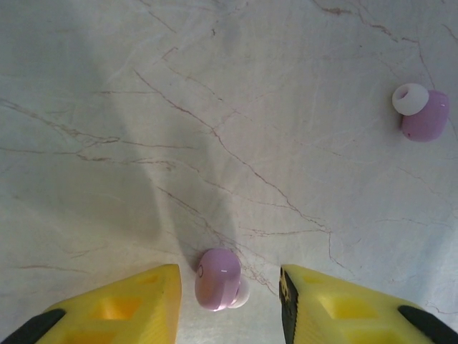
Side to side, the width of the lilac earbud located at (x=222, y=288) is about 1.6 cm.
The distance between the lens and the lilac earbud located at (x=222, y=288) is 9.1 cm.
